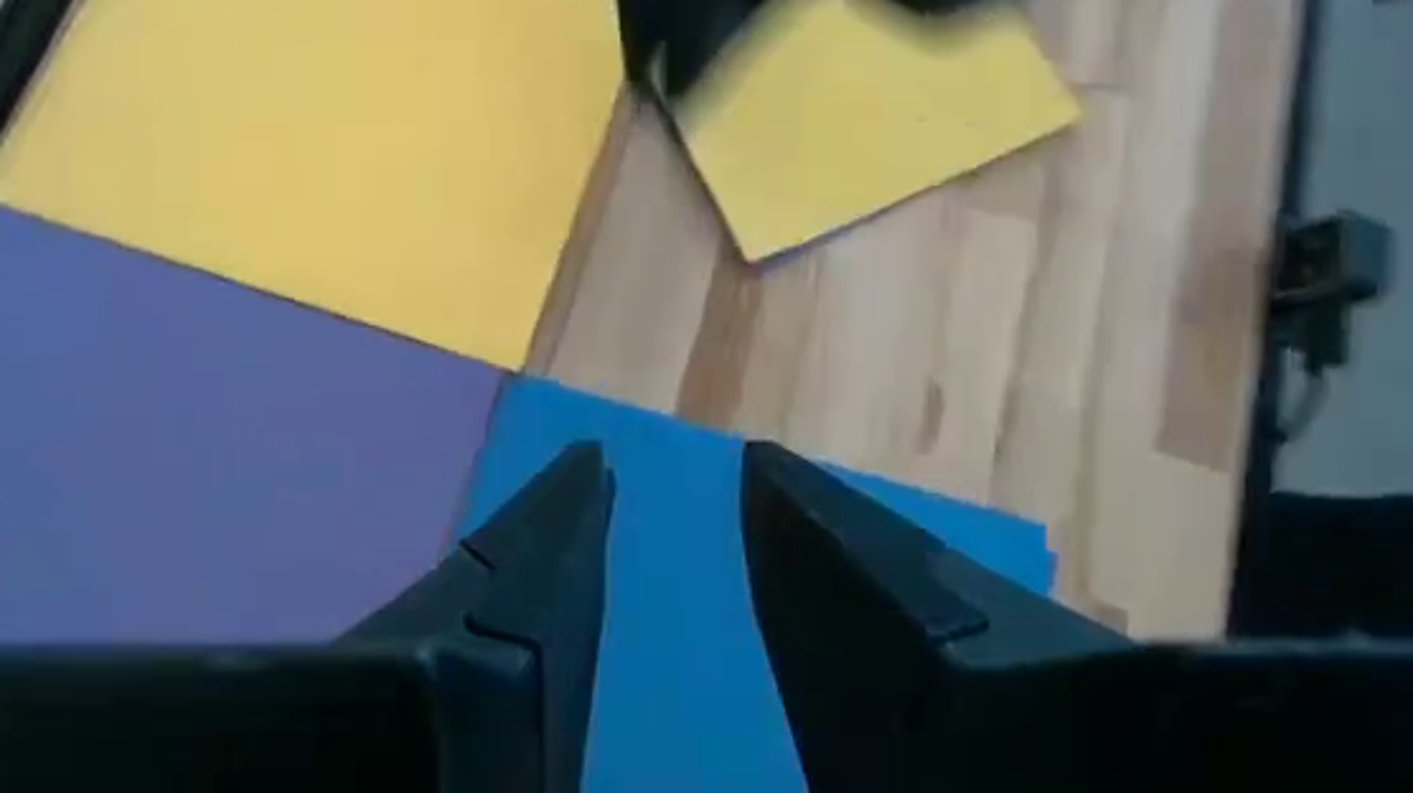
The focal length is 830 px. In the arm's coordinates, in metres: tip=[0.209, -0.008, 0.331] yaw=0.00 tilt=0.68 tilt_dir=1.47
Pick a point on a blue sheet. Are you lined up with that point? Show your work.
Blue sheet: at (687, 728)
Where the gripper would land, going straight down: (577, 585)
Gap right in the image ≈ 0.057 m
Gap up in the image ≈ -0.068 m
Image right, in the arm's axes = (cos(yaw), sin(yaw)) = (cos(0.00), sin(0.00)) = (1.000, 0.000)
Image up, in the arm's axes = (-sin(yaw), cos(yaw)) = (0.000, 1.000)
Move = gap right · image right + gap up · image up = 0.057 · (1.000, 0.000) + (-0.068) · (0.000, 1.000) = (0.057, -0.068) m
New position = tip + move = (0.209, -0.008) + (0.057, -0.068) = (0.266, -0.076) m
Length of the move = √(0.057² + (-0.068)²) = 0.089 m
Lined up (within 0.02 m)? 0.089 ≥ 0.02, so no
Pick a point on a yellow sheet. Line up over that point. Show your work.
Yellow sheet: at (313, 118)
Where the gripper would land, going straight down: (577, 585)
Gap right in the image ≈ -0.154 m
Gap up in the image ≈ 0.253 m
Image right, in the arm's axes = (cos(yaw), sin(yaw)) = (cos(0.00), sin(0.00)) = (1.000, 0.000)
Image up, in the arm's axes = (-sin(yaw), cos(yaw)) = (0.000, 1.000)
Move = gap right · image right + gap up · image up = -0.154 · (1.000, 0.000) + 0.253 · (0.000, 1.000) = (-0.154, 0.253) m
New position = tip + move = (0.209, -0.008) + (-0.154, 0.253) = (0.055, 0.245) m
Length of the move = √((-0.154)² + 0.253²) = 0.296 m
Lined up already (within 0.02 m)? 0.296 ≥ 0.02, so no
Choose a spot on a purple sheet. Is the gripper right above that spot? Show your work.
Purple sheet: at (146, 458)
Where the gripper would land, going straight down: (577, 585)
Gap right in the image ≈ -0.221 m
Gap up in the image ≈ 0.060 m
Image right, in the arm's axes = (cos(yaw), sin(yaw)) = (cos(0.00), sin(0.00)) = (1.000, 0.000)
Image up, in the arm's axes = (-sin(yaw), cos(yaw)) = (0.000, 1.000)
Move = gap right · image right + gap up · image up = -0.221 · (1.000, 0.000) + 0.060 · (0.000, 1.000) = (-0.221, 0.060) m
New position = tip + move = (0.209, -0.008) + (-0.221, 0.060) = (-0.012, 0.052) m
Length of the move = √((-0.221)² + 0.060²) = 0.229 m
Lined up (within 0.02 m)? 0.229 ≥ 0.02, so no
